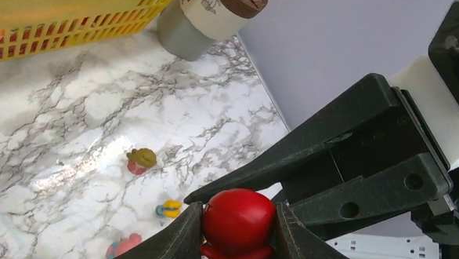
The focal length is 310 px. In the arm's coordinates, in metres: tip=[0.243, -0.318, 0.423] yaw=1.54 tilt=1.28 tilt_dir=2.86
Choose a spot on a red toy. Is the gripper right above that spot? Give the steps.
Red toy: pixel (239, 216)
Spot straight below the gripper: (239, 209)
Error right in the picture: about -0.013 m
Error up in the picture: about -0.006 m
Picture right, in the arm's axes = (cos(yaw), sin(yaw)) = (cos(1.54), sin(1.54)) = (0.031, 1.000)
Picture up, in the arm's axes = (-sin(yaw), cos(yaw)) = (-1.000, 0.031)
Move = error right * picture right + error up * picture up = -0.013 * (0.031, 1.000) + (-0.006) * (-1.000, 0.031) = (0.006, -0.013) m
Goal = tip + move = (0.243, -0.318) + (0.006, -0.013) = (0.249, -0.331) m
Distance to move = sqrt(0.006^2 + (-0.013)^2) = 0.014 m
Lined up (within 0.02 m)? 0.014 < 0.02, so yes
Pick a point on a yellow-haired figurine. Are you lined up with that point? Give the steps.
Yellow-haired figurine: pixel (169, 209)
Spot straight below the gripper: (239, 209)
Error right in the picture: about 0.121 m, ignoring height (the point only appears left of the landing spot because of the viewpoint)
Error up in the picture: about 0.068 m
Picture right, in the arm's axes = (cos(yaw), sin(yaw)) = (cos(1.54), sin(1.54)) = (0.031, 1.000)
Picture up, in the arm's axes = (-sin(yaw), cos(yaw)) = (-1.000, 0.031)
Move = error right * picture right + error up * picture up = 0.121 * (0.031, 1.000) + 0.068 * (-1.000, 0.031) = (-0.064, 0.123) m
Goal = tip + move = (0.243, -0.318) + (-0.064, 0.123) = (0.179, -0.195) m
Distance to move = sqrt((-0.064)^2 + 0.123^2) = 0.139 m
Lined up (within 0.02 m)? 0.139 >= 0.02, so no
